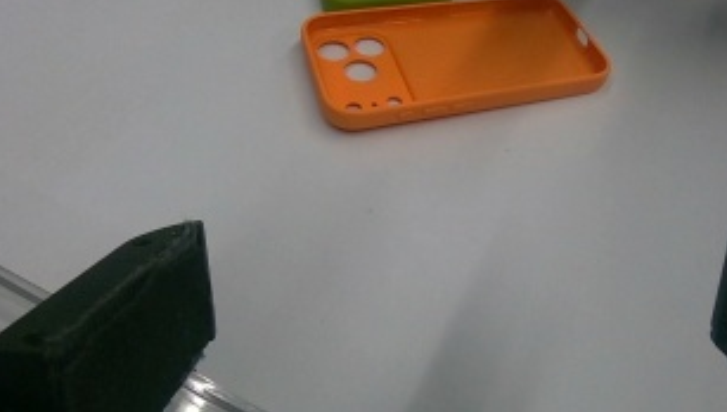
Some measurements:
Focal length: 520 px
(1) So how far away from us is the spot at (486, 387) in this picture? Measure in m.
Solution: about 0.175 meters
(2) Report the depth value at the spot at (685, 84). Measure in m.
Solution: about 0.265 meters
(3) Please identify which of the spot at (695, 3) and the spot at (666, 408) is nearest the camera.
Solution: the spot at (666, 408)
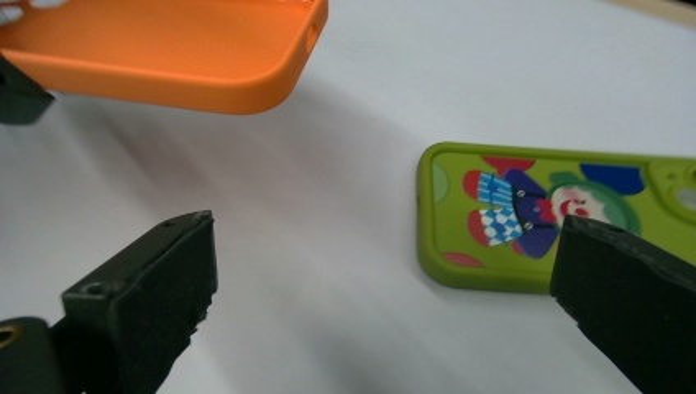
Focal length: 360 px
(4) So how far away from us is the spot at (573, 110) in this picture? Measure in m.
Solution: about 0.216 meters
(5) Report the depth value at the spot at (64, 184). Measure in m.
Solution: about 0.190 meters
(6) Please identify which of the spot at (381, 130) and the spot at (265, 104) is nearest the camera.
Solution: the spot at (265, 104)
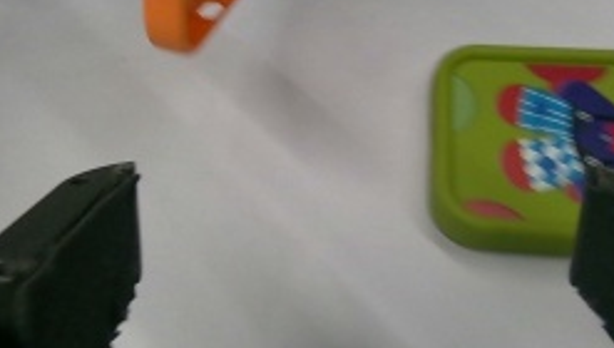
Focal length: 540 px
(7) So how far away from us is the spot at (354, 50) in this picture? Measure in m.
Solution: about 0.213 meters
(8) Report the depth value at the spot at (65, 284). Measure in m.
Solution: about 0.069 meters
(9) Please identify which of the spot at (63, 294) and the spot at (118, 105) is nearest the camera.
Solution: the spot at (63, 294)
